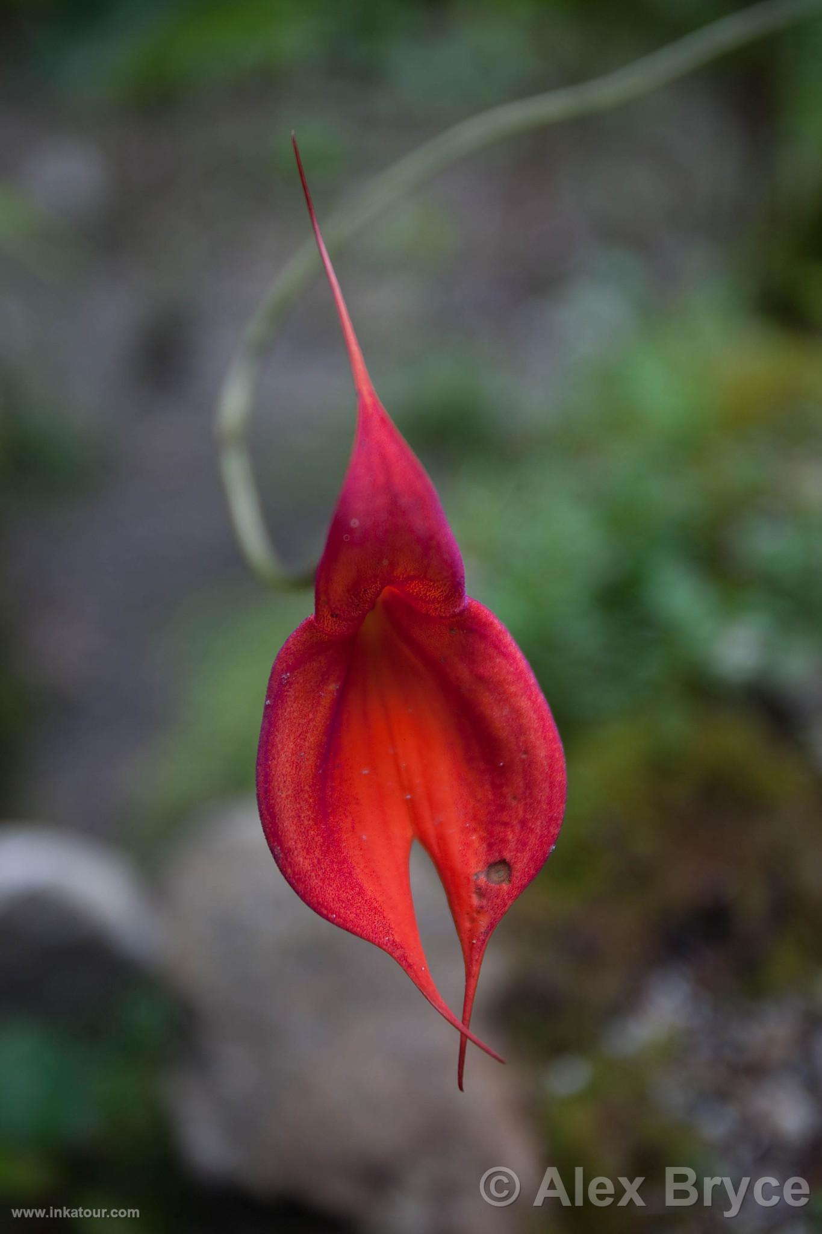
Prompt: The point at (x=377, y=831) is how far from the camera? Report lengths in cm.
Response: 13.2 centimeters

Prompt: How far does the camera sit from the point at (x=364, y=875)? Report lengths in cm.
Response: 13.0 centimeters

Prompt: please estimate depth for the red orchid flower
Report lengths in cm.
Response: 13.5 centimeters

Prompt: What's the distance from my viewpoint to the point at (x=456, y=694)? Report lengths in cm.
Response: 13.4 centimeters

